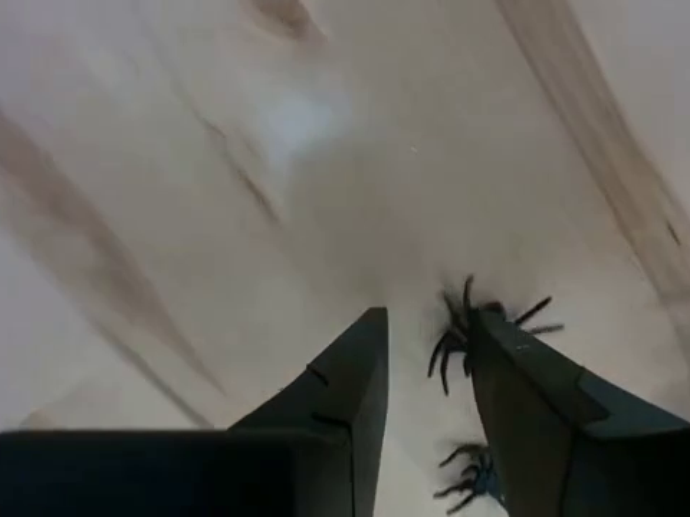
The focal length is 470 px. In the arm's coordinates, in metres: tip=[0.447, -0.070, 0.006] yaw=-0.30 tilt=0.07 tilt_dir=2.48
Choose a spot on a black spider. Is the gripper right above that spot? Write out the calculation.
Black spider: pixel (459, 329)
Going straight down, the gripper lands at: (440, 321)
Error right in the picture ≈ 0.005 m
Error up in the picture ≈ -0.002 m
Picture right, in the arm's axes = (cos(yaw), sin(yaw)) = (cos(-0.30), sin(-0.30)) = (0.955, -0.296)
Picture up, in the arm's axes = (-sin(yaw), cos(yaw)) = (0.296, 0.955)
Move = error right × picture right + error up × picture up = 0.005 × (0.955, -0.296) + (-0.002) × (0.296, 0.955) = (0.004, -0.003) m
Goal = tip + move = (0.447, -0.070) + (0.004, -0.003) = (0.451, -0.073) m
Length of the move = √(0.004² + (-0.003)²) = 0.005 m
Lined up (within 0.02 m)? 0.005 < 0.02, so yes
